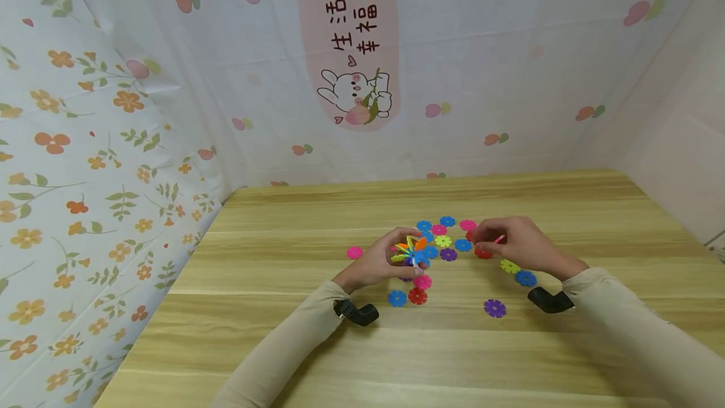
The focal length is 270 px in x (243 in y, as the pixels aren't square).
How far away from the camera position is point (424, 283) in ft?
1.582

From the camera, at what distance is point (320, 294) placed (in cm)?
39.0

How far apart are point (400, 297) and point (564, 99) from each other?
1.724 ft

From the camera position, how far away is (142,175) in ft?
1.699

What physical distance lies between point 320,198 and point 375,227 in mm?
184

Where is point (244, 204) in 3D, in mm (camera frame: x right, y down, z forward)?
(-303, 0, 705)

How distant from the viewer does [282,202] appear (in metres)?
0.695

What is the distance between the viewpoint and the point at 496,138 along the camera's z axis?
58.9cm

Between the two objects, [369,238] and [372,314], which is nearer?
[372,314]

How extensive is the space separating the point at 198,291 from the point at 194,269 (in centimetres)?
7.0

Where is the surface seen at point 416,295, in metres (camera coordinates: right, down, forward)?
(0.102, 0.178, 0.468)

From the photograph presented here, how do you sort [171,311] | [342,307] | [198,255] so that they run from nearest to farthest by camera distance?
[342,307] → [171,311] → [198,255]

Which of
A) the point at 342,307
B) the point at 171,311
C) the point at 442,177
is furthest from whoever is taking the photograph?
the point at 442,177

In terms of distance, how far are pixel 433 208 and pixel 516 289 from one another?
24.3cm

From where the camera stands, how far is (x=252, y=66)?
0.493m

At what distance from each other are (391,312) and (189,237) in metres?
0.487

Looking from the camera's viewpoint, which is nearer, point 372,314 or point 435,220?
point 372,314

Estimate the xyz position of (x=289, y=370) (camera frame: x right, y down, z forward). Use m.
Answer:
(-0.091, 0.244, 0.353)

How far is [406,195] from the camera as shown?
66.6 cm

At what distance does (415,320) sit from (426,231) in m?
0.205

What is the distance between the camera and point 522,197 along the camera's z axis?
2.007 ft

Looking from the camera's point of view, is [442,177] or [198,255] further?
[442,177]

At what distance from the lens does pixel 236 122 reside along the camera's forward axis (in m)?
0.597
